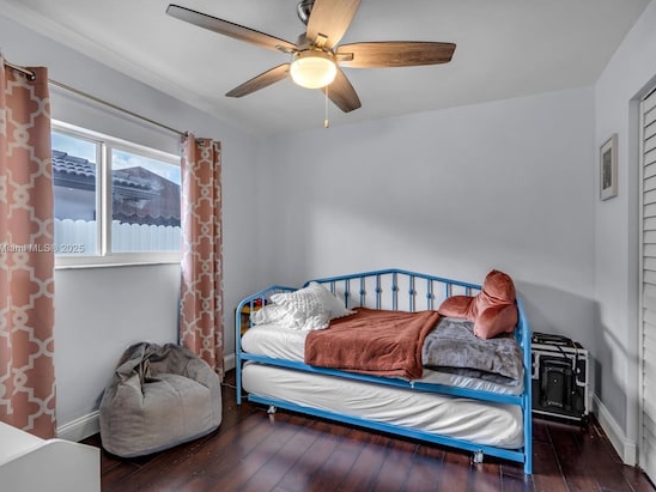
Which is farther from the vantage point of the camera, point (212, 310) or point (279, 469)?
point (212, 310)

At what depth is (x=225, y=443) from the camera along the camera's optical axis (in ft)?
7.32

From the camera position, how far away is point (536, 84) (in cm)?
281

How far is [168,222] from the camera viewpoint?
2.90 metres

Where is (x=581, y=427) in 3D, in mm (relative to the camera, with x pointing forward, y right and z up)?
(2506, 1685, -1214)

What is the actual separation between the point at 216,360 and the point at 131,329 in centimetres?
79

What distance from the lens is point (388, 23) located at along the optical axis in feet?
6.52

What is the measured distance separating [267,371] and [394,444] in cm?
98

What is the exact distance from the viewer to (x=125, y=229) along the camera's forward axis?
2.54 metres

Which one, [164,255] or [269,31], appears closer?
[269,31]

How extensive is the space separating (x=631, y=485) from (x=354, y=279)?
2.31 metres

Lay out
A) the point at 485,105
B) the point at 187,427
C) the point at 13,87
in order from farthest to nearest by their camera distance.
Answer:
the point at 485,105
the point at 187,427
the point at 13,87

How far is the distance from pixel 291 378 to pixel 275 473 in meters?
0.68

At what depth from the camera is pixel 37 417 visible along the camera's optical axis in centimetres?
184

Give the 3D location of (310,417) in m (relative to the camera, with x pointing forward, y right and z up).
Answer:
(2.60, -0.13, -1.22)

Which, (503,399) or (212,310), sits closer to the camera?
(503,399)

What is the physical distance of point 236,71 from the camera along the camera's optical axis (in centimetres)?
252

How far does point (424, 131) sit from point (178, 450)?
3100 millimetres

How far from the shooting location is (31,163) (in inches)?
73.7

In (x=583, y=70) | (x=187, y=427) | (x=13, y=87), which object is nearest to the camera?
(x=13, y=87)

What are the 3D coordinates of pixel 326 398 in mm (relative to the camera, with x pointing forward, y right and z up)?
(2450, -15, -1019)

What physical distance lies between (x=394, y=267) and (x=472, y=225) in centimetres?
77

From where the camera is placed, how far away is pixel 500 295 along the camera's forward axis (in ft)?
8.49
